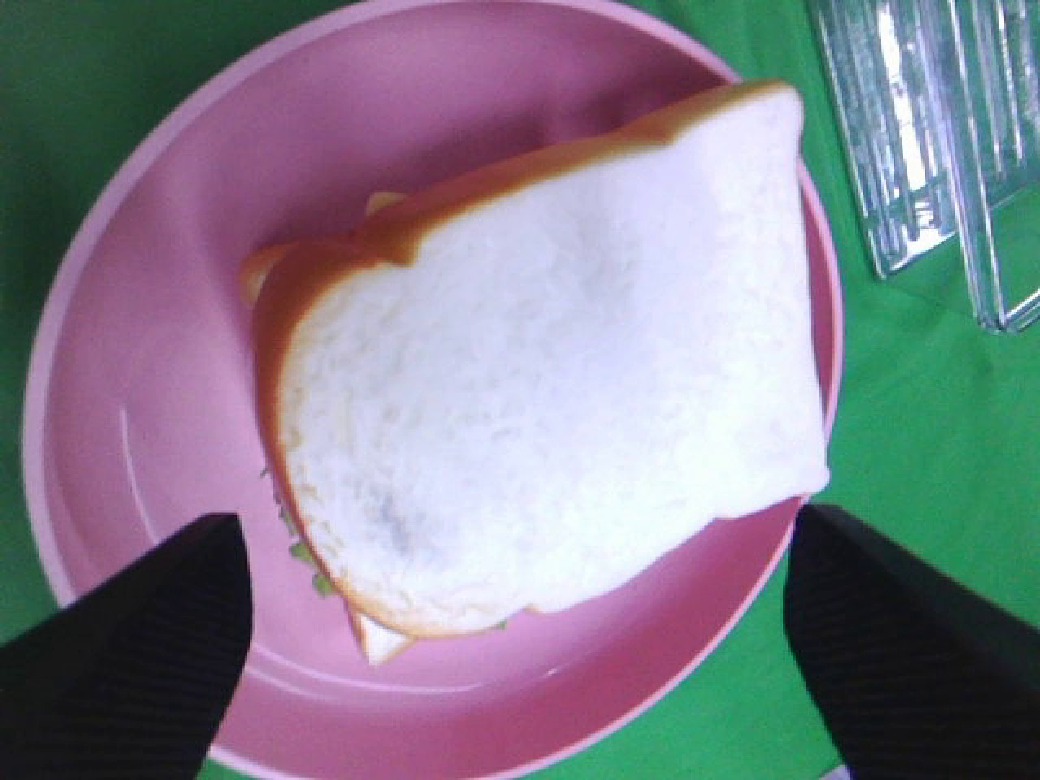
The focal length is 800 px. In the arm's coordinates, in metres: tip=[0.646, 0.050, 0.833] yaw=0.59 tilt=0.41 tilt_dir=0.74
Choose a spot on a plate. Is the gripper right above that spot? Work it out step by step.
Plate: at (387, 93)
Where the gripper would land: (424, 449)
Gap right in the picture ~ 0.006 m, ignoring height (the point only appears left of the landing spot because of the viewpoint)
Gap up in the picture ~ 0.068 m
Picture right, in the arm's axes = (cos(yaw), sin(yaw)) = (cos(0.59), sin(0.59)) = (0.831, 0.556)
Picture up, in the arm's axes = (-sin(yaw), cos(yaw)) = (-0.556, 0.831)
Move = gap right * picture right + gap up * picture up = 0.006 * (0.831, 0.556) + 0.068 * (-0.556, 0.831) = (-0.033, 0.060) m
Goal = tip + move = (0.646, 0.050) + (-0.033, 0.060) = (0.613, 0.110) m
Distance to move = sqrt((-0.033)**2 + 0.060**2) = 0.068 m
Lined up (within 0.02 m)? 0.068 >= 0.02, so no
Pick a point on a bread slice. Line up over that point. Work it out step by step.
Bread slice: at (546, 369)
Where the gripper would land: (424, 449)
Gap right in the picture ~ 0.026 m
Gap up in the picture ~ 0.014 m
Picture right, in the arm's axes = (cos(yaw), sin(yaw)) = (cos(0.59), sin(0.59)) = (0.831, 0.556)
Picture up, in the arm's axes = (-sin(yaw), cos(yaw)) = (-0.556, 0.831)
Move = gap right * picture right + gap up * picture up = 0.026 * (0.831, 0.556) + 0.014 * (-0.556, 0.831) = (0.014, 0.026) m
Goal = tip + move = (0.646, 0.050) + (0.014, 0.026) = (0.660, 0.076) m
Distance to move = sqrt(0.014**2 + 0.026**2) = 0.030 m
Lined up before the move (within 0.02 m)? 0.030 >= 0.02, so no
